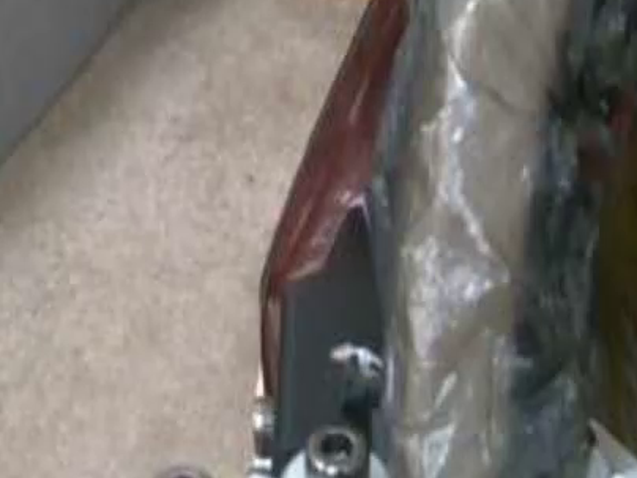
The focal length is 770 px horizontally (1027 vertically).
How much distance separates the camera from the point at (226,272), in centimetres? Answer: I'd estimate 66.3 centimetres.
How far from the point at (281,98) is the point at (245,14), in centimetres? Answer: Best guess: 14.0 centimetres.
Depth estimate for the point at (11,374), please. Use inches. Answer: 23.5 inches or so.
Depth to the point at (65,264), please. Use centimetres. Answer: 66.8 centimetres.
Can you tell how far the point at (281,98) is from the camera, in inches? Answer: About 32.0 inches.
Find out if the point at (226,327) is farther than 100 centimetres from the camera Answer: No.
